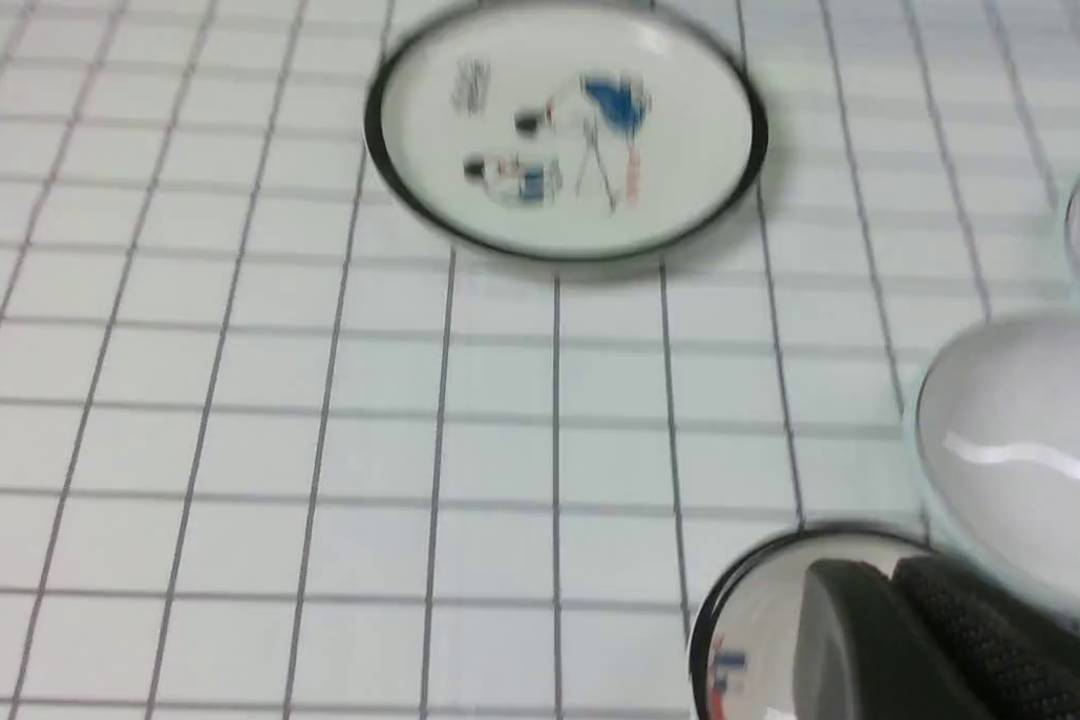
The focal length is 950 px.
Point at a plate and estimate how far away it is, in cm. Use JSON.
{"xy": [569, 122], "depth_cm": 47.3}
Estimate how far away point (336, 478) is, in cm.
37.6
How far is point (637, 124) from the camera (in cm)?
47.3
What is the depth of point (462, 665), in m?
0.342
